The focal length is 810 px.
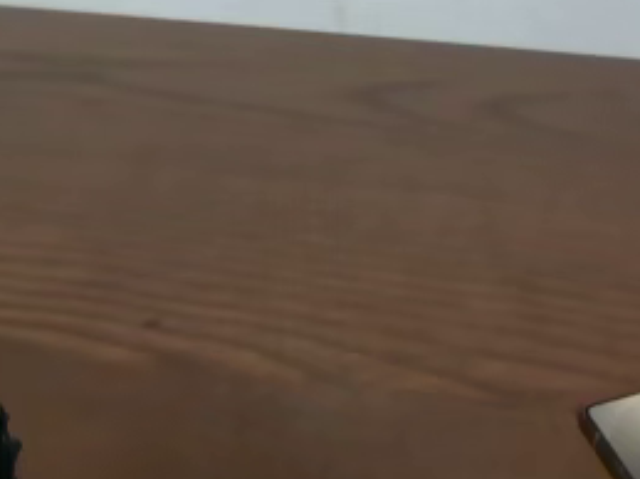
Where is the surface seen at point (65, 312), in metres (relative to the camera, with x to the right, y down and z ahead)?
(-0.109, 0.030, 0.355)

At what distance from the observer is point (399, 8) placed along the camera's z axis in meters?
0.590

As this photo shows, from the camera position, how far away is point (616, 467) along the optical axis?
29.0 centimetres

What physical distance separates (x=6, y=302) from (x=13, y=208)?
7.3 cm

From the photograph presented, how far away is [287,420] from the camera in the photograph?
312 millimetres

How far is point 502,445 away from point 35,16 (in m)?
0.490

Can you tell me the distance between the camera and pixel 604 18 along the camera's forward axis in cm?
57.6

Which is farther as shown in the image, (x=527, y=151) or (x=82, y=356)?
(x=527, y=151)

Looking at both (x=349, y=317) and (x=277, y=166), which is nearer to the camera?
(x=349, y=317)

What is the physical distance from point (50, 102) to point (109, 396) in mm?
253

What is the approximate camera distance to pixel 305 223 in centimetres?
41.2

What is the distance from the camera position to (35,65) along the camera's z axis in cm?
54.7

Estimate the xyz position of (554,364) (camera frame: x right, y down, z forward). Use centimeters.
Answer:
(9.8, 5.2, 33.6)

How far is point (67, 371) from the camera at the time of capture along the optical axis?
12.96 inches

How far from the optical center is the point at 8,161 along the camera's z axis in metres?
0.449

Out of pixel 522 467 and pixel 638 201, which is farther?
pixel 638 201

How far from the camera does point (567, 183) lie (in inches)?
17.53

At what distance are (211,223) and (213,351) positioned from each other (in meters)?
0.090

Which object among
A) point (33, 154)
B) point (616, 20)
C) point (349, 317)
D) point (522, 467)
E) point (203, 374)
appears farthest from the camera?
point (616, 20)

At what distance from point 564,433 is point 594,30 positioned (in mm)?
376

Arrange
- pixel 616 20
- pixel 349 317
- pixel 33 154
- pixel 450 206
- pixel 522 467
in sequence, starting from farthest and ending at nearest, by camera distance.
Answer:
pixel 616 20, pixel 33 154, pixel 450 206, pixel 349 317, pixel 522 467

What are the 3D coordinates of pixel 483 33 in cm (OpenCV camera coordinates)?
(12.4, -15.7, 59.4)

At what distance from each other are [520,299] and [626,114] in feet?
0.706
